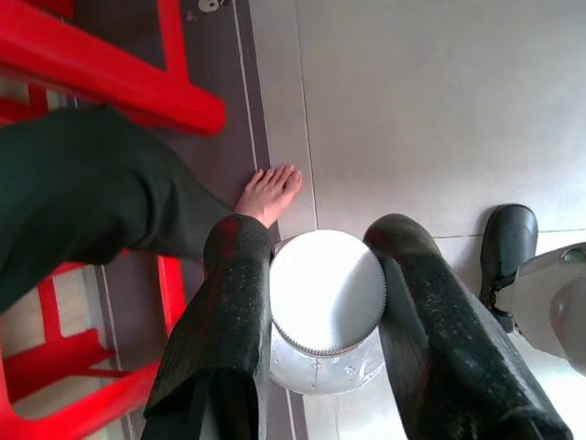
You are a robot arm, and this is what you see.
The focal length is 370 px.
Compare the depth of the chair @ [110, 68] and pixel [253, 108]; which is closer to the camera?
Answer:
the chair @ [110, 68]
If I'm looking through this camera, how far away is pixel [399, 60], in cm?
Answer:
approx. 61.2 cm
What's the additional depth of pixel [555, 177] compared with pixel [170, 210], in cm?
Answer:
approx. 21.7 cm
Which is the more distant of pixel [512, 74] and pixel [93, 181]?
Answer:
pixel [512, 74]
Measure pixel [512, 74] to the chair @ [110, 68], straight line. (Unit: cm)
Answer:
approx. 57.6 cm
